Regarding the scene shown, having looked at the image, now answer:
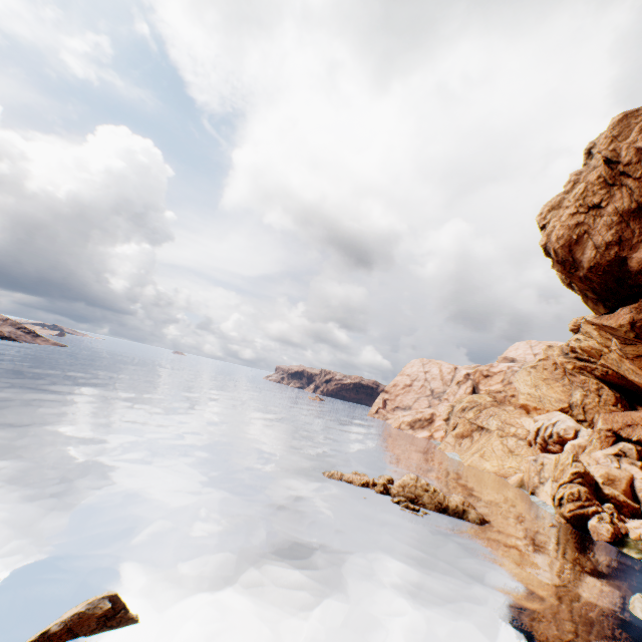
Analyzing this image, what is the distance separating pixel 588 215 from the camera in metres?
22.2

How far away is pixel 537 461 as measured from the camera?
171 ft

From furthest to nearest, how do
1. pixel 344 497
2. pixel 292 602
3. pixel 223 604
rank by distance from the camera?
pixel 344 497, pixel 292 602, pixel 223 604

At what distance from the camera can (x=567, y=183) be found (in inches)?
1073

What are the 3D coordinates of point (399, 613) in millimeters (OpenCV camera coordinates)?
(4040, 15002, 16469)

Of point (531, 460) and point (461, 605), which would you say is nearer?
point (461, 605)

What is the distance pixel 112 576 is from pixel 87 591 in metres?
1.21

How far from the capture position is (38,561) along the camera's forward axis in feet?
47.6

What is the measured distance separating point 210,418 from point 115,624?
42.8m

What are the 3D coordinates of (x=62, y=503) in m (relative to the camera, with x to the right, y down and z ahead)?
(-15.74, 11.10, 19.56)

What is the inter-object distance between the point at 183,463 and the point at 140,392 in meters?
39.7

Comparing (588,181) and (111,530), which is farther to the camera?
(588,181)

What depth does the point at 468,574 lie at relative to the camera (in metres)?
21.9

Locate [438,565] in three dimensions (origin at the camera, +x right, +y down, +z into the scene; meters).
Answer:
(8.16, 16.91, 22.22)

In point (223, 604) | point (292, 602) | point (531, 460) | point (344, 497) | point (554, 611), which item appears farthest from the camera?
point (531, 460)

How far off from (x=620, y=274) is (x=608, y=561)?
28026 mm

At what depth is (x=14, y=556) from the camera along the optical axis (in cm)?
1450

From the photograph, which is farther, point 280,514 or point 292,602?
point 280,514

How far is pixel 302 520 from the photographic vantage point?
24.5 metres

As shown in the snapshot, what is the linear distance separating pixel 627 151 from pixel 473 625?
28.9 m

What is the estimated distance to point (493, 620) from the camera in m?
17.5

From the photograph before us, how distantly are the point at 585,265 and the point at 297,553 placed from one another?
27021 millimetres

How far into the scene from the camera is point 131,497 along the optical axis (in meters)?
22.1
